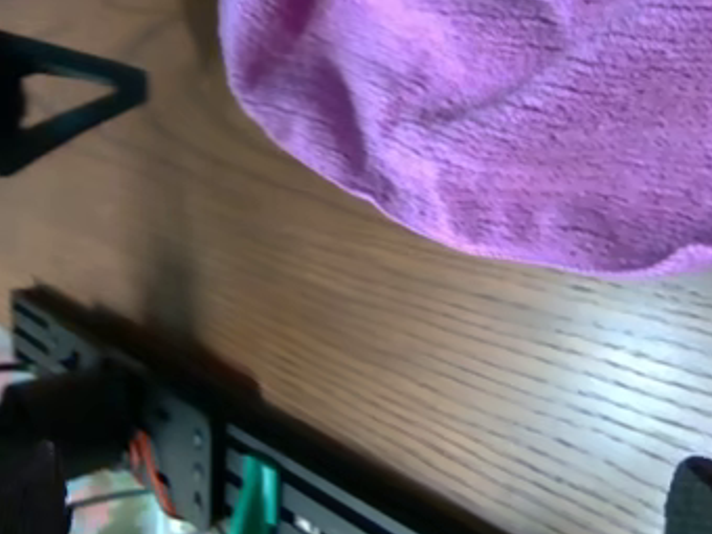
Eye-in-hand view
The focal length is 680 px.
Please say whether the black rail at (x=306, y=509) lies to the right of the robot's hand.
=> no
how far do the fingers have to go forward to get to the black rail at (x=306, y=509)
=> around 16.6 centimeters
